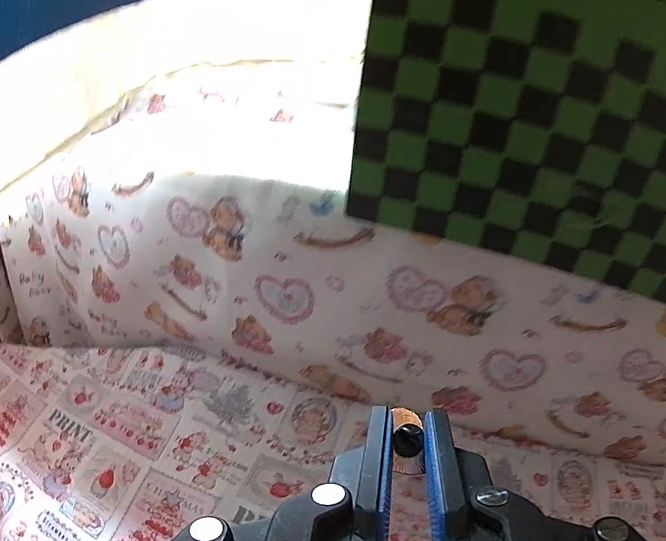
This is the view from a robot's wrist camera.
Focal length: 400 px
From the camera's viewpoint, is point (629,372) closer in than point (117,357)? Answer: Yes
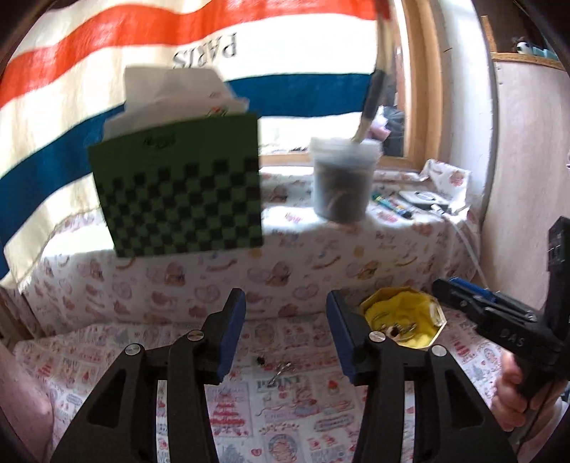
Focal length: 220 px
From the camera's viewpoint, is point (380,166) closer in than point (224,225)? Answer: No
